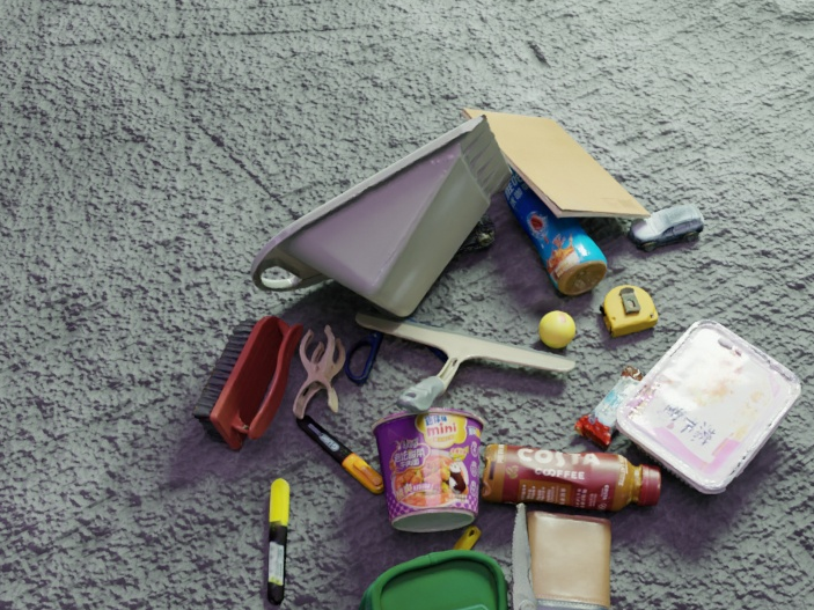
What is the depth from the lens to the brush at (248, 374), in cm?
109.3
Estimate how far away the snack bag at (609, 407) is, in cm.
112.3
